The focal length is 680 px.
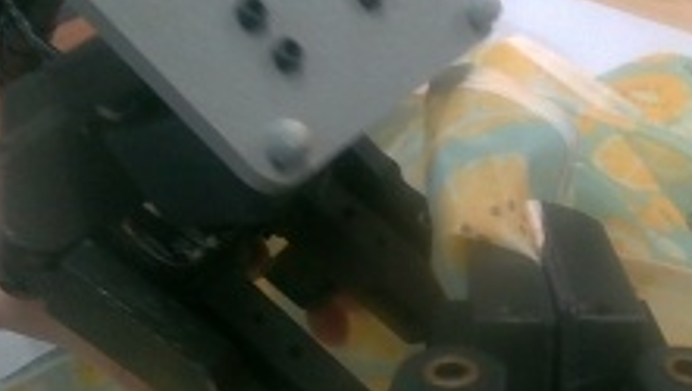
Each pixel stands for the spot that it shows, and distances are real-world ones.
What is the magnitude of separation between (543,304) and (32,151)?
110 mm

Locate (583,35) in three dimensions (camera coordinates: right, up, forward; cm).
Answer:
(15.9, 10.7, 43.8)

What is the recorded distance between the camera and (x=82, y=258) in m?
0.14

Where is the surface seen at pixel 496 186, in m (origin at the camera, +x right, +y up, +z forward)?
(0.023, 0.001, 0.101)

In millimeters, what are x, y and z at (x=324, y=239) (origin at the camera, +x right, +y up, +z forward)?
(-4, -10, 161)

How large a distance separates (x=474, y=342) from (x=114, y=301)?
0.09 metres

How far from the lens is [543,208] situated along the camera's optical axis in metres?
0.10

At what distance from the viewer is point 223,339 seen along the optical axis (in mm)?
149

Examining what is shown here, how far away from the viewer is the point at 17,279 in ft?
0.47

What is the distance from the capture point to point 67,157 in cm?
14.8

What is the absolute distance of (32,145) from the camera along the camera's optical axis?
14.7 cm

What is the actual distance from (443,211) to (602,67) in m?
0.34

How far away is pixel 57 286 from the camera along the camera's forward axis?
14.5cm

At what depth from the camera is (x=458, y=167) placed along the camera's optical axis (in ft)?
0.35

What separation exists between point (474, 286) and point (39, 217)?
0.10 m

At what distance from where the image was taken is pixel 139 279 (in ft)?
0.48
